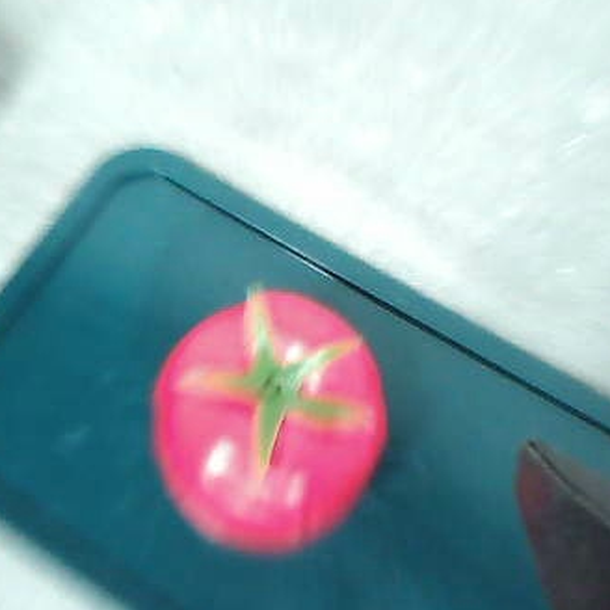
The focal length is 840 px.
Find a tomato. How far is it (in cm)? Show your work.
Pixel: (270, 428)
Endpoints: (181, 509), (357, 333)
Span in the image = sqrt((357 - 181)^2 + (509 - 333)^2) = 249 px
Real span ≈ 7.7 cm
Distance from the camera = focal length * real span / span in the image = 840 * 7.7 / 249 = 26.0 cm
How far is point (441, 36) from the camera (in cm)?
37.7
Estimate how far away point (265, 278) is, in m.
0.336
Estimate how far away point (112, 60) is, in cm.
38.2
